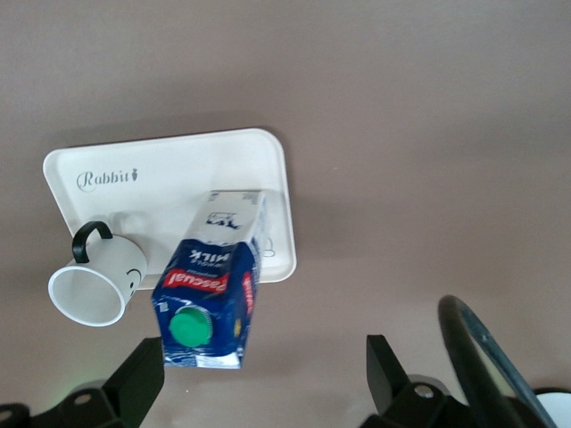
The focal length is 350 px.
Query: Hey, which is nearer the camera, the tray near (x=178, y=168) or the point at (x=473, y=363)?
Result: The point at (x=473, y=363) is the nearer one.
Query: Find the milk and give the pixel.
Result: (x=211, y=289)
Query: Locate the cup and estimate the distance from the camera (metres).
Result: (x=94, y=289), 0.477 m
